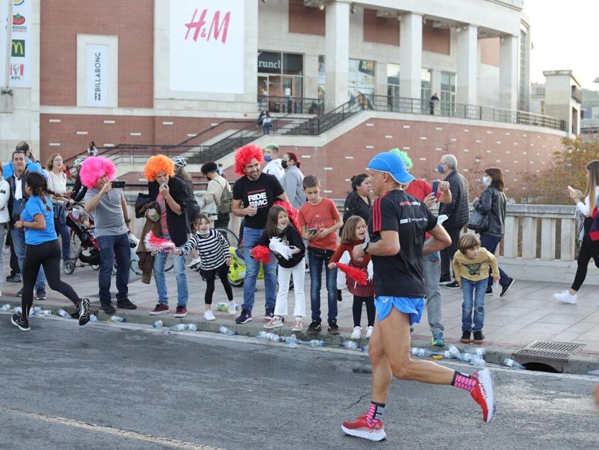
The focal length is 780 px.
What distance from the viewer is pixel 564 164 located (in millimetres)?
34734

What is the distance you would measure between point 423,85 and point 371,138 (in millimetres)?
11882

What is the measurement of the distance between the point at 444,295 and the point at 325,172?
79.9 feet

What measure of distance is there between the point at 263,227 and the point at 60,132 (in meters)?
27.4

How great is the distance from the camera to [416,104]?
41.0 metres

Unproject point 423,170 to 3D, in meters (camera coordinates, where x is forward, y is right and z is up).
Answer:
(40.66, 6.48, 2.85)

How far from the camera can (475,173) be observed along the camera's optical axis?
41700 mm

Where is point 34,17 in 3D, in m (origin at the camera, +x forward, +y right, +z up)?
(33.95, -11.59, 9.06)

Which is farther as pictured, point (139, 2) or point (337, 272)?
point (139, 2)

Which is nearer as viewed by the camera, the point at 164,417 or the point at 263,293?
the point at 164,417

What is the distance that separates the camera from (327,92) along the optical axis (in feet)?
131

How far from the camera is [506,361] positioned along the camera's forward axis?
815cm

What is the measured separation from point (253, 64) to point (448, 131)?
1157 cm

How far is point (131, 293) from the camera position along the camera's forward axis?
12.6m

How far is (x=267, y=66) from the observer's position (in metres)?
41.3

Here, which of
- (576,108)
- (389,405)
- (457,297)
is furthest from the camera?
(576,108)

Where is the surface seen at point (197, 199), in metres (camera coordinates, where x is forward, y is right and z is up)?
(16.11, -2.12, 0.53)

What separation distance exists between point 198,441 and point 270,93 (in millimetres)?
37000

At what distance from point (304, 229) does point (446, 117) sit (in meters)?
33.4

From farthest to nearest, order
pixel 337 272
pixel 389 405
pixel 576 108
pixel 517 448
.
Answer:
pixel 576 108
pixel 337 272
pixel 389 405
pixel 517 448

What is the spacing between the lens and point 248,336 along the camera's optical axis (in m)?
9.63

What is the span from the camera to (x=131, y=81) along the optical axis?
118 ft

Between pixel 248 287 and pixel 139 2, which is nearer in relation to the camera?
pixel 248 287
